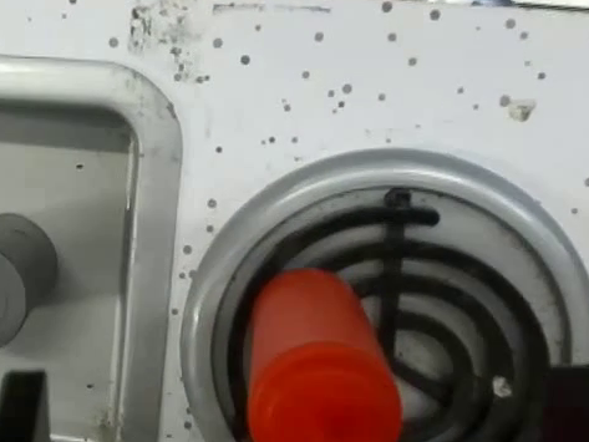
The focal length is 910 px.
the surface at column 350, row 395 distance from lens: 21.2 centimetres
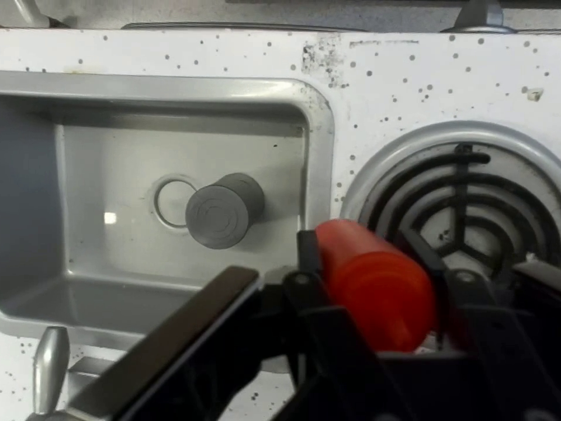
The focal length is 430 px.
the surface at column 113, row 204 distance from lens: 35.8 centimetres
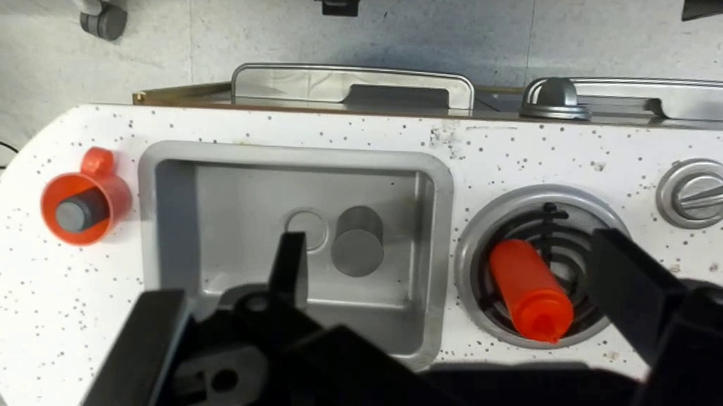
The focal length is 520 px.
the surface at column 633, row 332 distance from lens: 12.7 centimetres
